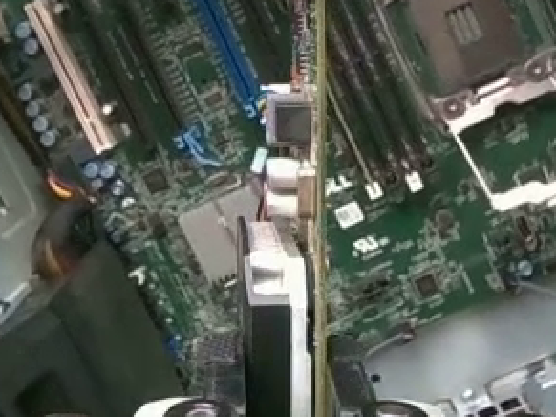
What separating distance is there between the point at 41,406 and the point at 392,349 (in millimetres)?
218

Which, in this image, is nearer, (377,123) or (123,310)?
(123,310)

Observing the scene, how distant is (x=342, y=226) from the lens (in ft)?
1.356

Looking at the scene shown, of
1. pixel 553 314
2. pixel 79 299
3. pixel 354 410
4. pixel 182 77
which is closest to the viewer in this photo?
pixel 354 410

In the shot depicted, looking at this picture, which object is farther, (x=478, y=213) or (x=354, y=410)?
(x=478, y=213)

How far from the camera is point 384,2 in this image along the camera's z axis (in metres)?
0.382

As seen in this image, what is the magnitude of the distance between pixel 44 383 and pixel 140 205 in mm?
135

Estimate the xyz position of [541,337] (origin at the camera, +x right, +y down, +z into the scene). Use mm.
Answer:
(149, 72, 444)

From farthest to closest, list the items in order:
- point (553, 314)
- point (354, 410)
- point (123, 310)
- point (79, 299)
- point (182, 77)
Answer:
point (553, 314) > point (182, 77) > point (123, 310) > point (79, 299) > point (354, 410)

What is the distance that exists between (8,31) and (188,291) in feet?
0.563

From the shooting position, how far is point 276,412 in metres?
0.134

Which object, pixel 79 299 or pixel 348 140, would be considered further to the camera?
pixel 348 140

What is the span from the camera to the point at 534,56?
0.388 metres

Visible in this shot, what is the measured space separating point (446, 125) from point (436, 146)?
0.042 ft

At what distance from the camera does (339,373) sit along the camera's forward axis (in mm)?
136

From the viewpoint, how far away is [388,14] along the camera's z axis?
38.4 centimetres

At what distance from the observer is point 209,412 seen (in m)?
0.113

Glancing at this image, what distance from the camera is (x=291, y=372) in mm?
133

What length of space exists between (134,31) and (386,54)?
13.3 cm

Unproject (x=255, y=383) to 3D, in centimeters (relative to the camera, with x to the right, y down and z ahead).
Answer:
(-0.4, 3.0, 13.3)

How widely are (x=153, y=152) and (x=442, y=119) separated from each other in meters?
0.154

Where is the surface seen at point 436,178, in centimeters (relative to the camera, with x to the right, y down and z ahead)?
(8.4, -1.6, 40.4)

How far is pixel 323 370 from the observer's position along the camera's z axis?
137 mm
